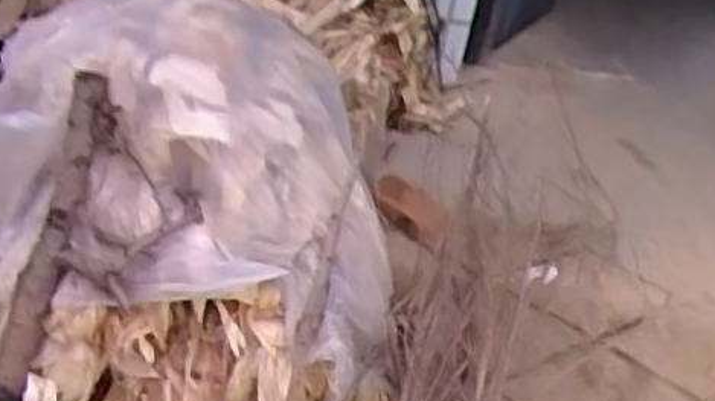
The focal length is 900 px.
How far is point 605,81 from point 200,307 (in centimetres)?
158.3

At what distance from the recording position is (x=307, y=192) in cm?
156.0

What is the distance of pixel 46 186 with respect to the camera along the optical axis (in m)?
1.461

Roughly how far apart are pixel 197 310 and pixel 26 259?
0.303m

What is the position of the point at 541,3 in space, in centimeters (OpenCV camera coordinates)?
(57.1, -60.9, 279.5)

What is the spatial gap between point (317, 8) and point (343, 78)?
172mm

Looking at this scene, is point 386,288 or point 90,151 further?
point 386,288

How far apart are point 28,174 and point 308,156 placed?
46.9 cm

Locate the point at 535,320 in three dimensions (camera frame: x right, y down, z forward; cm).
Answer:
(38.2, 25.8, 195.1)

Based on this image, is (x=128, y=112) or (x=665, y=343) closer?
(x=128, y=112)

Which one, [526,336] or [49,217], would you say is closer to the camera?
[49,217]

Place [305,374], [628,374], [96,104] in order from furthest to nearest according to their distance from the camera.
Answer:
[628,374], [305,374], [96,104]

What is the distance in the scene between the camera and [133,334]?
59.85 inches

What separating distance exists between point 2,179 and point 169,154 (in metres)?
0.312

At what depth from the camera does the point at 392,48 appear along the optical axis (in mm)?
2079

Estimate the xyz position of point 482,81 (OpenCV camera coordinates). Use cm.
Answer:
(36.9, -35.1, 266.6)

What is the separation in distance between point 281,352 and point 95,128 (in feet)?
1.609

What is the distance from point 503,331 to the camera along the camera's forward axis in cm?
167.7

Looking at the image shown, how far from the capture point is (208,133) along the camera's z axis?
56.13 inches

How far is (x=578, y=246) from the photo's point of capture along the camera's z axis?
2090 millimetres

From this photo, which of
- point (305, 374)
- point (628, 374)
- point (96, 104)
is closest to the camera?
point (96, 104)

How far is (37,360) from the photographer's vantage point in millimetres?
1552

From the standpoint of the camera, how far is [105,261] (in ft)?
4.790
